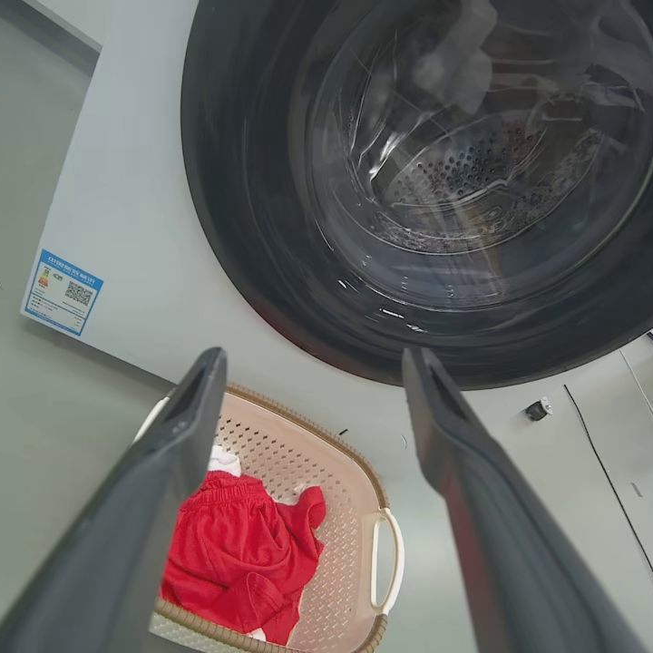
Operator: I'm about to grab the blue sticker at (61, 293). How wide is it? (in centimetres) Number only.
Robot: 7.2
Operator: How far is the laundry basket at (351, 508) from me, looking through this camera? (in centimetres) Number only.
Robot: 54.1
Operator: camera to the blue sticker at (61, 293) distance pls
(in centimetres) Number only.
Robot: 50.1
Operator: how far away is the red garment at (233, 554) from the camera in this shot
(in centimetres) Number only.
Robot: 46.1
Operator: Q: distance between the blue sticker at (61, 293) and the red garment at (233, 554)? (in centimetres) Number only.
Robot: 35.1
